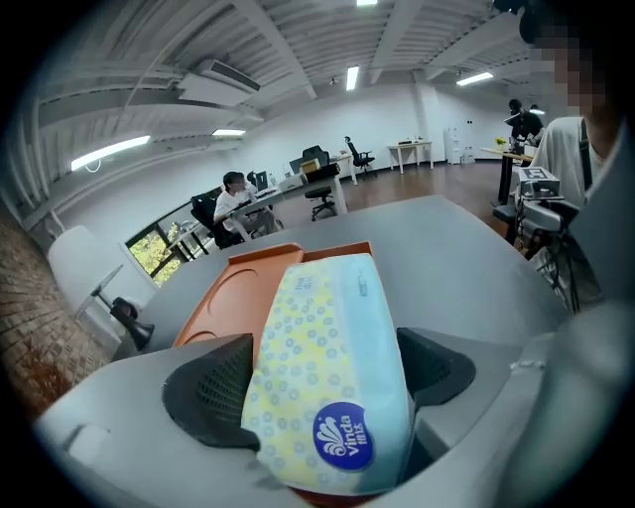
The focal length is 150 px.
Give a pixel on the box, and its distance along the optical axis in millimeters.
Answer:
(223, 297), 164 millimeters

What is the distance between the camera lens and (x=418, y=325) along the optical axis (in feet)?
0.471

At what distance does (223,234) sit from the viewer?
164.9 cm

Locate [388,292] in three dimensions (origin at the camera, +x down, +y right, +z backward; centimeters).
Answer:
(5.1, 9.7, -19.5)

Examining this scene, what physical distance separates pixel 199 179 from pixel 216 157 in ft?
2.960

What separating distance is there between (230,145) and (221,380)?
16.117 feet

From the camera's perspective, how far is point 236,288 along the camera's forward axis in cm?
17.0

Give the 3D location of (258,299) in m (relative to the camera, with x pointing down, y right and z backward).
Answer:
(0.045, -0.063, -0.146)

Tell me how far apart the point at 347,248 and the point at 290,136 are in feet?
14.261

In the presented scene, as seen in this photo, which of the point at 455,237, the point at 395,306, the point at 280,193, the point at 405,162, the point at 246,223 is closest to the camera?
the point at 395,306

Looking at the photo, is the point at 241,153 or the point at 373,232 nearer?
the point at 373,232

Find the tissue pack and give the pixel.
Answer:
(326, 367)

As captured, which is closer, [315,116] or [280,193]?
[280,193]

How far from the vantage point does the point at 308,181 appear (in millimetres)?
1112

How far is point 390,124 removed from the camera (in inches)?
106.70

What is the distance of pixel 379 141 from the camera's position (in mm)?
3007

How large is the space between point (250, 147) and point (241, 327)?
488.9 centimetres

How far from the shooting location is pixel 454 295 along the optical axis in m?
0.151

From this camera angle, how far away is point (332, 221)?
1.480ft
